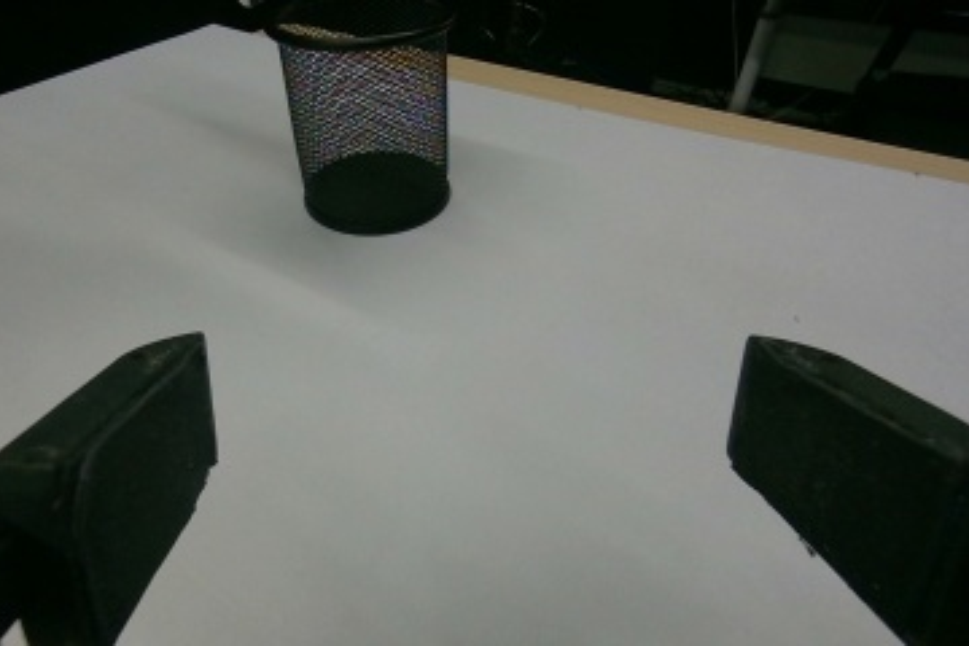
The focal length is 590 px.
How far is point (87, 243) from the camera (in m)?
0.311
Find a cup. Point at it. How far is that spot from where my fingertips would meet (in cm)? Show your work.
Where the fingertips would meet: at (464, 356), depth ≈ 11.2 cm
Cup: at (370, 114), depth ≈ 26.5 cm
Ahead = object depth − fingertip depth = 26.5 − 11.2 = 15.3 cm
Right of the fingertips ≈ -3.1 cm
Down from the fingertips ≈ -10.1 cm
Straight-line distance = √(ahead² + right² + down²) = √(15.3² + (-3.1)² + (-10.1)²) = 18.6 cm
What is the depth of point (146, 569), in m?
0.070
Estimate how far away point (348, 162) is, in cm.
28.2
